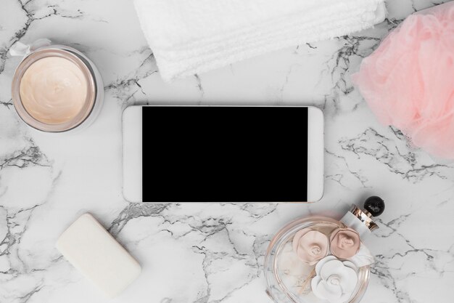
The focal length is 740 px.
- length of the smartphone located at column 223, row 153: 6 in
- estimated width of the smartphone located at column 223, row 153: 3 in
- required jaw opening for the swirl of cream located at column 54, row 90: 2 in
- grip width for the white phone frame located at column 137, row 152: 3 in
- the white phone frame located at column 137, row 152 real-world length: 6 in
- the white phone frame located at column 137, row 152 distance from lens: 22 in
